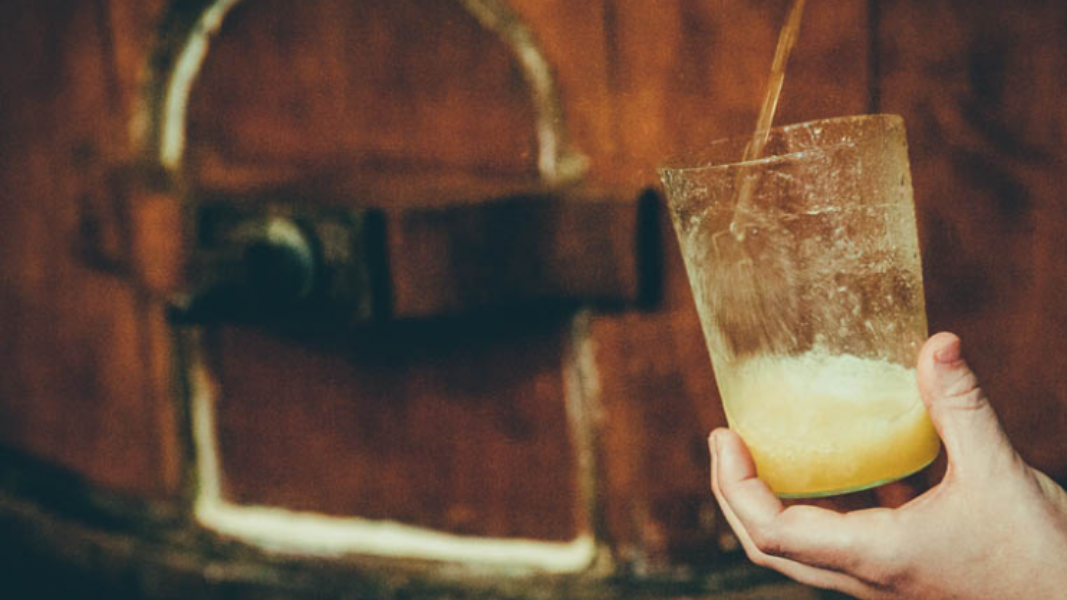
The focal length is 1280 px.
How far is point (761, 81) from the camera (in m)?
0.494
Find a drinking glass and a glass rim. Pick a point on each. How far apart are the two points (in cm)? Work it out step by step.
Drinking glass: at (812, 299), depth ≈ 40.9 cm
Glass rim: at (746, 138), depth ≈ 44.4 cm
Gap in the image plane ≈ 5.8 cm
Depth gap = 44.4 − 40.9 = 3.5 cm
Distance = √(gap in the image plane² + depth gap²) = √(5.8² + 3.5²) = 6.8 cm
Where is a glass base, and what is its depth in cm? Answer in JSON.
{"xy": [856, 487], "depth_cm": 41.9}
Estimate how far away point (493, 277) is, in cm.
50.9
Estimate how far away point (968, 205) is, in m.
0.505
